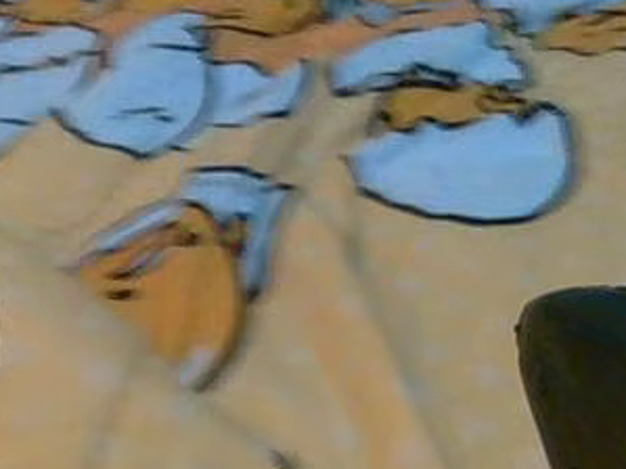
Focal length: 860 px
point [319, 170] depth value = 47.6 cm
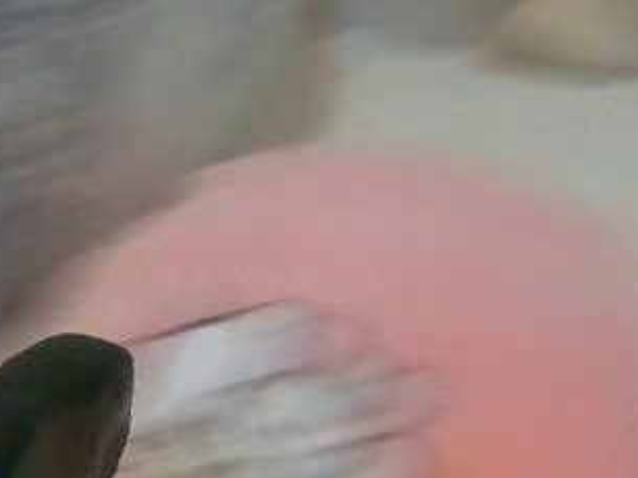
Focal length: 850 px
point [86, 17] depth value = 33.1 cm
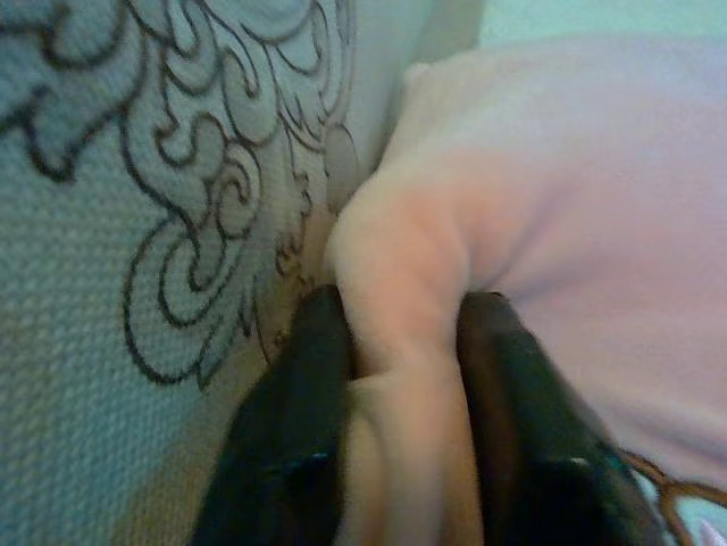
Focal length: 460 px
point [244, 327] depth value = 9.3 cm
